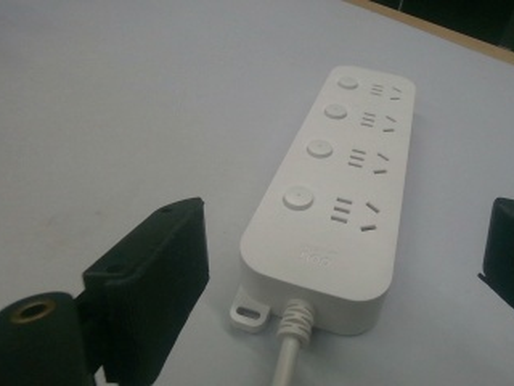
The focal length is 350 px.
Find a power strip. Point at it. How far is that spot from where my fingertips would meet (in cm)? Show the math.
Where the fingertips would meet: at (333, 213), depth ≈ 11.2 cm
Power strip: at (320, 237), depth ≈ 15.6 cm
Ahead = object depth - fingertip depth = 15.6 - 11.2 = 4.4 cm
Right of the fingertips ≈ -0.2 cm
Down from the fingertips ≈ 1.3 cm
Total distance = sqrt(ahead^2 + right^2 + down^2) = sqrt(4.4^2 + (-0.2)^2 + 1.3^2) = 4.6 cm
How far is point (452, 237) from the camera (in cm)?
20.7
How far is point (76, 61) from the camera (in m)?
0.307
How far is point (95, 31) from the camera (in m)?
0.354
